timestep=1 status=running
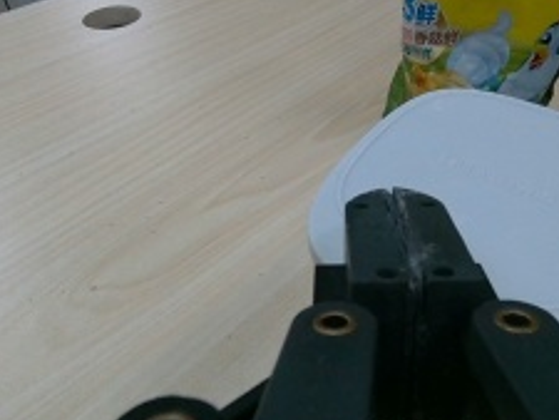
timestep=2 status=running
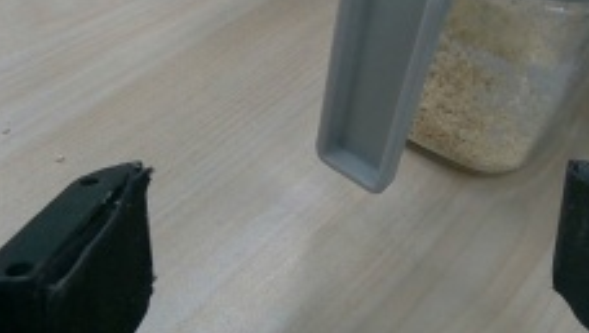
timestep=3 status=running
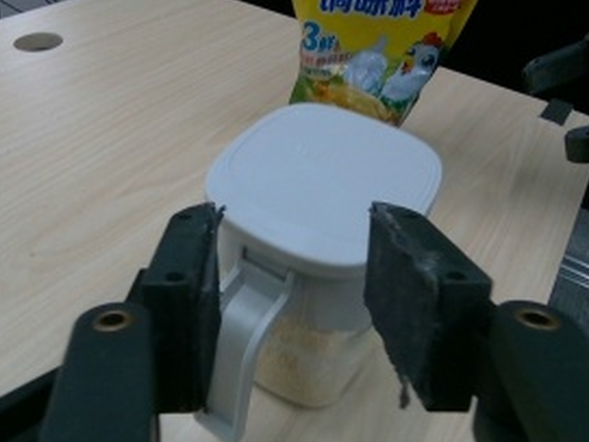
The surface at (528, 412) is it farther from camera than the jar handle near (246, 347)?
no
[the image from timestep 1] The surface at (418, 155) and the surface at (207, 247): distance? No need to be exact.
roughly 6 inches
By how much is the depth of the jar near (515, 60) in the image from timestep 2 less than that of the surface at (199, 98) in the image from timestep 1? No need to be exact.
10 inches
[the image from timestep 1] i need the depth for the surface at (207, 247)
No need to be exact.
roughly 11 inches
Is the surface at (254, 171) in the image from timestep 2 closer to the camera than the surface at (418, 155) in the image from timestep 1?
no
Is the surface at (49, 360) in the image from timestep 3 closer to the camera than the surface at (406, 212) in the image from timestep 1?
no
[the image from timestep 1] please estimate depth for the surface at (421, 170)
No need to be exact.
roughly 6 inches
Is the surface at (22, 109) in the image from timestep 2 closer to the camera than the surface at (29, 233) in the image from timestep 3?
yes
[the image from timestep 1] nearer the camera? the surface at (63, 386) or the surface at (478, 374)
the surface at (478, 374)
